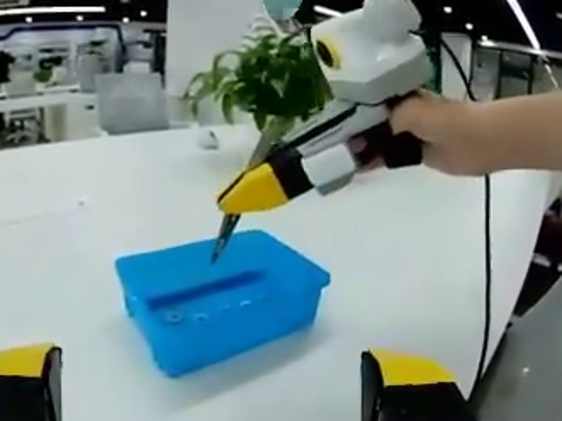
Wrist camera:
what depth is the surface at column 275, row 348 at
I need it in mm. The camera is 302 mm from the surface at column 275, row 348.
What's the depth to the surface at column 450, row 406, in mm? Depth: 75 mm.
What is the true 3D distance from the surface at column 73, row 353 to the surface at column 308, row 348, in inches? Roughly 8.1 in in a straight line.
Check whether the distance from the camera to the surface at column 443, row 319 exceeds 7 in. Yes.
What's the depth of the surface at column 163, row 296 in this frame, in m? I'd estimate 0.342 m.
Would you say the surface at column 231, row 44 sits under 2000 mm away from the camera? No.
